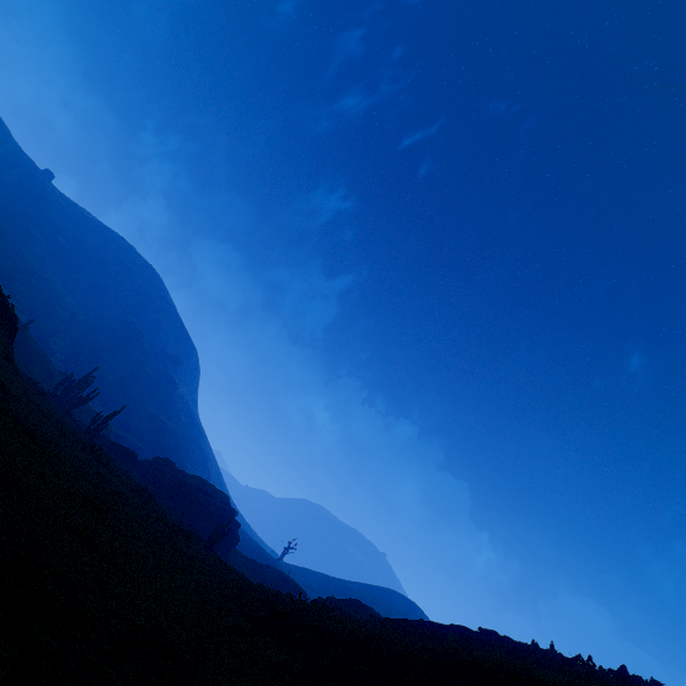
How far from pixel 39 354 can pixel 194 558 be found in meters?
55.7

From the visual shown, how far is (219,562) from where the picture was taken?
16985 millimetres

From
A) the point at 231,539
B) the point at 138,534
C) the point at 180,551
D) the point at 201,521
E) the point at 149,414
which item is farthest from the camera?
the point at 149,414

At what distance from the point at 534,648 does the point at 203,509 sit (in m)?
37.6

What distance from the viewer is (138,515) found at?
14057 millimetres

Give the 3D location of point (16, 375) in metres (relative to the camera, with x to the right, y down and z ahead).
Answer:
(-14.40, 1.42, 16.95)

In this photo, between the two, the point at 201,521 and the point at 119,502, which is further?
the point at 201,521

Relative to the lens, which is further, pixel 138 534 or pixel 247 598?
pixel 247 598

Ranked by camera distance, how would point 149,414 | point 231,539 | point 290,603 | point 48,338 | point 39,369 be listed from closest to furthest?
point 290,603, point 231,539, point 39,369, point 48,338, point 149,414

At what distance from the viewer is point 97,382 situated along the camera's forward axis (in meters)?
73.3

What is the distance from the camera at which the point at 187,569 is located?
1207 cm

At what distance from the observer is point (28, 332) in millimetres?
60510

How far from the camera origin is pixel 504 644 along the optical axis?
13.2 metres

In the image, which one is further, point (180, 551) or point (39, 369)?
point (39, 369)

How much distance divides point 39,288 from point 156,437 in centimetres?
3722

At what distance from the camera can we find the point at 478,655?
28.1ft

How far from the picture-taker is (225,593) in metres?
13.3

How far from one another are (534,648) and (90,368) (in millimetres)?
81887

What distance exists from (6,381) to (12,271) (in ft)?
251

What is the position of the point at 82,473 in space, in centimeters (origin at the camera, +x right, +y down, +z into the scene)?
(-827, 413, 1227)

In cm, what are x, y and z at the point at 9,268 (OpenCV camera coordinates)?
(-6216, -1387, 7136)

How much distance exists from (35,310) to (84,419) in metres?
32.1

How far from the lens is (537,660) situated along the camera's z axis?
1214cm
